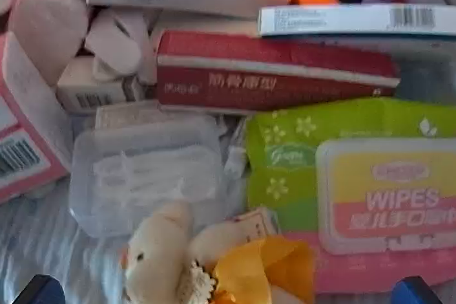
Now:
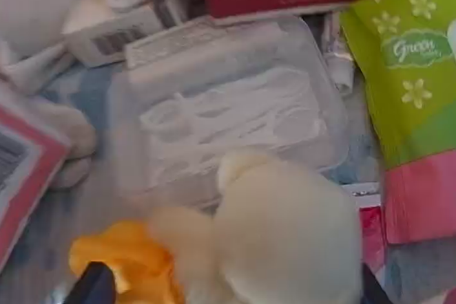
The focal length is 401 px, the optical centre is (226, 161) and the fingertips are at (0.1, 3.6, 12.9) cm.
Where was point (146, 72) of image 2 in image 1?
[105, 133]
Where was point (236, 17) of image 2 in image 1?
[176, 106]
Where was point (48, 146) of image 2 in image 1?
[54, 164]
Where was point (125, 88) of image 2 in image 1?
[89, 141]
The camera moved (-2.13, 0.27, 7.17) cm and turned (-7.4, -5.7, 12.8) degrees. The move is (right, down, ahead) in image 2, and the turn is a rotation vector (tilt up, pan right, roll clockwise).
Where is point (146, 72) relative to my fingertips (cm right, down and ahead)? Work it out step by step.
Same point in image 1: (105, 133)
Lens distortion: small
Without the rotation = (105, 133) rotated by (7.4, 5.7, -12.8) degrees = (137, 105)
Shift in y = 105 - 72 = 33 px
Pixels from centre = 105 - 161 = -56 px
Depth = (focal length * move down - pixels from centre * move ahead) / shift = (401 * 0.27 - (-56) * 7.17) / 33 = (108.27 - (-401.52)) / 33 = 509.79 / 33 = 15.4 cm
Right of the camera = (x - centre x) * depth / focal length = (146 - 226) * 15.4 / 401 = -3.1 cm
Down from the camera = (y - centre y) * depth / focal length = (72 - 161) * 15.4 / 401 = -3.4 cm
From the fingertips = (right, down, depth) - fingertips = (-3.1, -3.4, 15.4) - (0.1, 3.6, 12.9) = (-3.2, -7.0, 2.5) cm
Between the fingers? no
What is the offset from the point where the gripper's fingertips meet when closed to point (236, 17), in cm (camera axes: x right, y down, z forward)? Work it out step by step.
Same point in image 1: (176, 106)
Lens distortion: too large to triangulate
Depth by eye ~ 15.4 cm
Right of the camera ~ 0.4 cm
Down from the camera ~ -5.8 cm
From the fingertips = (right, down, depth) - fingertips = (0.4, -5.8, 15.4) - (0.1, 3.6, 12.9) = (0.3, -9.4, 2.5) cm
Between the fingers? no
